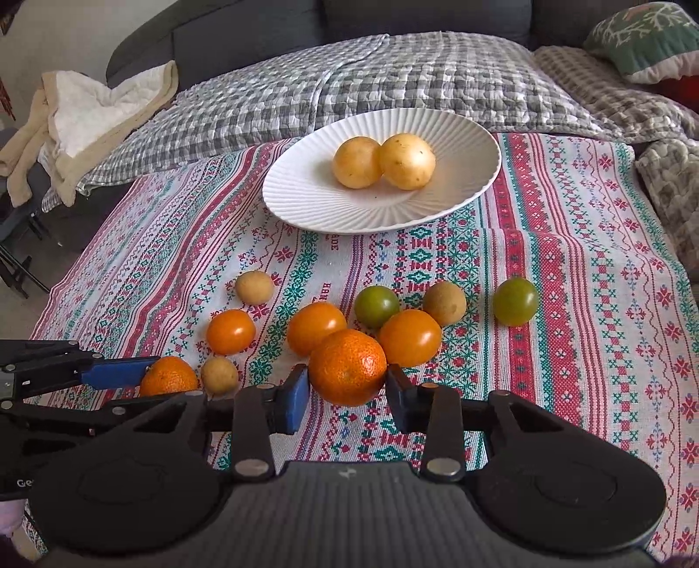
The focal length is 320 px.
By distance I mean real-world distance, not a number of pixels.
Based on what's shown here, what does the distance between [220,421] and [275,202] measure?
212mm

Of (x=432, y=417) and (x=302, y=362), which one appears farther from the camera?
(x=302, y=362)

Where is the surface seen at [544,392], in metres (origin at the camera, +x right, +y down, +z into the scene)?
(0.108, 0.052, 0.149)

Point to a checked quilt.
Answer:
[349,73]

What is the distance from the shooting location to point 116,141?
751 mm

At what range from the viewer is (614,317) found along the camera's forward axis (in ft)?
0.53

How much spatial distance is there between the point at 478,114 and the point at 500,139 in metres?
0.05

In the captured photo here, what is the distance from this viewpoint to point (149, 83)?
846 mm

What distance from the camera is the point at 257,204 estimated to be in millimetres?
322

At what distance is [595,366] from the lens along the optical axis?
0.15 meters

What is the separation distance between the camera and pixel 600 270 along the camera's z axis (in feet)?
0.58

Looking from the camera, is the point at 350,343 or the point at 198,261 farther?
the point at 198,261

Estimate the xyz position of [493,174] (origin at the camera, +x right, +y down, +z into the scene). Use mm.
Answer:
(108, -90, 211)

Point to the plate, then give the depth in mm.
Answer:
[306, 196], 282 mm

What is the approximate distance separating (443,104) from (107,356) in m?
0.46

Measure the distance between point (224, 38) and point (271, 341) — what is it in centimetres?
106.7

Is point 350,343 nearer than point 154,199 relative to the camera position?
Yes

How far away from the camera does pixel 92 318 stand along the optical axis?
11.57 inches

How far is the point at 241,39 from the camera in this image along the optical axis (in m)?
0.74
